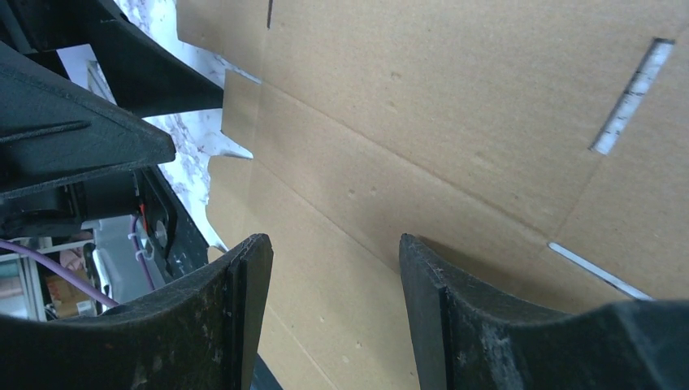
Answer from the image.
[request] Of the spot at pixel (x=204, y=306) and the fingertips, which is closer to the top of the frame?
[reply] The fingertips are nearer the top of the frame than the spot at pixel (x=204, y=306).
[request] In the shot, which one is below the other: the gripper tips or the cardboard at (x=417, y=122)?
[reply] In the shot, the gripper tips are below the cardboard at (x=417, y=122).
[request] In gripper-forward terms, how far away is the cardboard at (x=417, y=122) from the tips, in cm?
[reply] The approach-axis offset between the TCP and the cardboard at (x=417, y=122) is 3.2 centimeters.
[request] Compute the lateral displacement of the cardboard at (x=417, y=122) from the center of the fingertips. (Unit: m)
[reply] Lining my fingers up with the cardboard at (x=417, y=122) takes a sideways move of 0.034 meters to the right.
